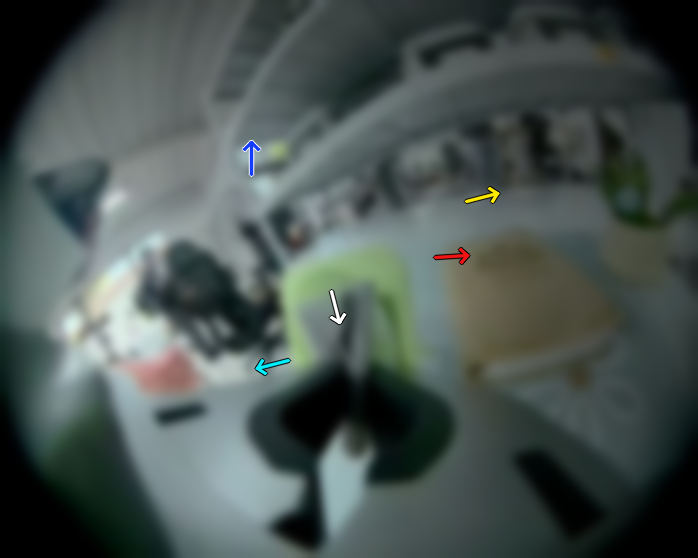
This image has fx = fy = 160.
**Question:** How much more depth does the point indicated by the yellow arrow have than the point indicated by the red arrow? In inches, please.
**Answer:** 13.9

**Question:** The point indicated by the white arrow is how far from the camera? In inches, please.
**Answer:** 3.8

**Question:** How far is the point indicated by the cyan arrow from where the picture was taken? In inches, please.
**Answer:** 48.6

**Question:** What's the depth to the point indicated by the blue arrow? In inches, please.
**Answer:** 27.3

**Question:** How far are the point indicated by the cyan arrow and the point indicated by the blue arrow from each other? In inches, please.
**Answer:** 67.7

